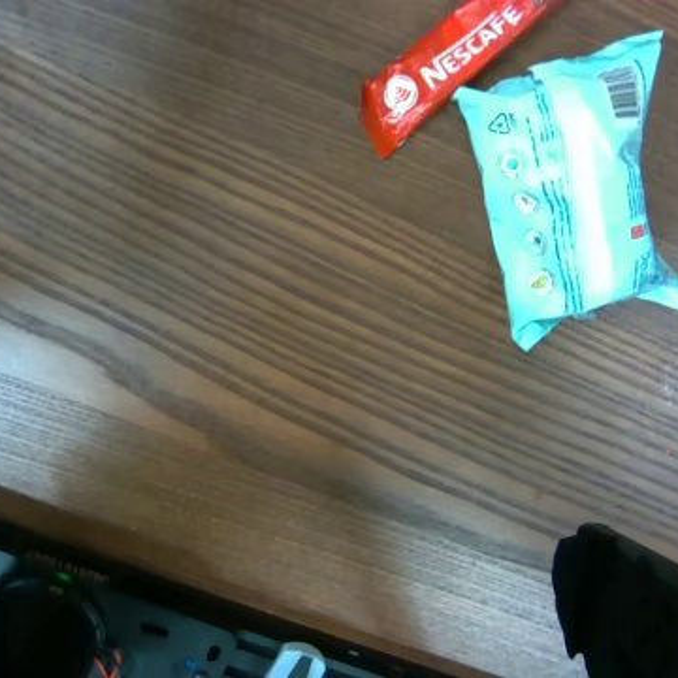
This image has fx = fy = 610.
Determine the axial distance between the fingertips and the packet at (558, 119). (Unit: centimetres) 19.0 cm or so.
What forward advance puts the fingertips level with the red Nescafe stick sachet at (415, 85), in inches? 8.6 in from the fingertips.
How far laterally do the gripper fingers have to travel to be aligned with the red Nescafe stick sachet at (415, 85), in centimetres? It's 6.1 cm right.
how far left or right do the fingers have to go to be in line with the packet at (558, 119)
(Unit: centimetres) 11.4 cm right, approximately.
